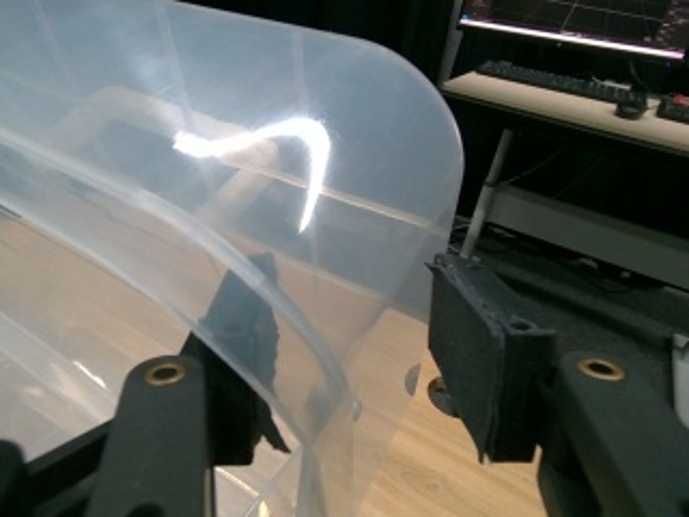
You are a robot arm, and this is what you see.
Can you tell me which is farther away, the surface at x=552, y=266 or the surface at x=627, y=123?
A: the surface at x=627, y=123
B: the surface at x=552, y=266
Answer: B: the surface at x=552, y=266
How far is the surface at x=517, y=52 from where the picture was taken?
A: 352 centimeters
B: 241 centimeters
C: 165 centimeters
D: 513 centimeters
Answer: C: 165 centimeters
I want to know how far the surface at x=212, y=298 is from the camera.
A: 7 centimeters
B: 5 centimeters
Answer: A: 7 centimeters
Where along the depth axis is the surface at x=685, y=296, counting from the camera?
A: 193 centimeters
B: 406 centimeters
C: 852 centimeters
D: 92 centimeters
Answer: A: 193 centimeters
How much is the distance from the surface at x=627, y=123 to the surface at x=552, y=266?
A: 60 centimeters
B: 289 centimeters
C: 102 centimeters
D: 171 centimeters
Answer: C: 102 centimeters
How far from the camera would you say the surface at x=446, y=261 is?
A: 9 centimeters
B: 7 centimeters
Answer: A: 9 centimeters
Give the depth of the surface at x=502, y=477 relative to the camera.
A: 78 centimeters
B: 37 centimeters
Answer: B: 37 centimeters
